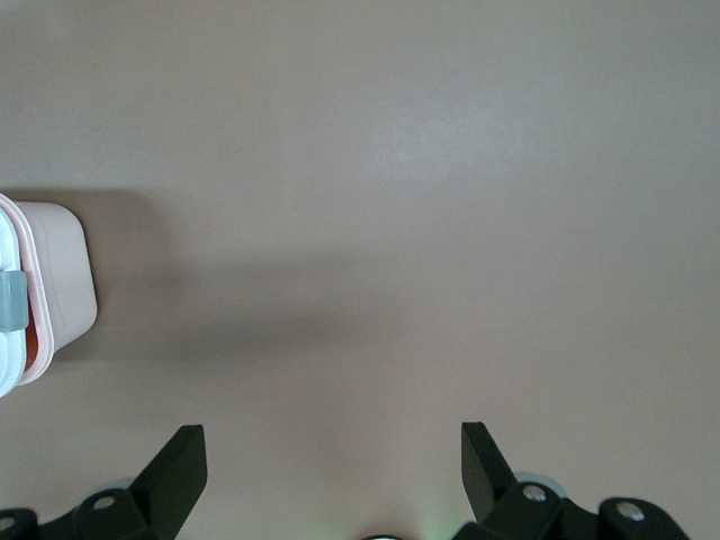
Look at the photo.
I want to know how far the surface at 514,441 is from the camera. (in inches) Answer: Roughly 26.4 in from the viewpoint.
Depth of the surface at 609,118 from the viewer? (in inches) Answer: Roughly 22.7 in.
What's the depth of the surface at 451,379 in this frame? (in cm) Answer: The camera is 65.5 cm from the surface at 451,379.
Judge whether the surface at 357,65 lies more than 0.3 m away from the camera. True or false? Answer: true
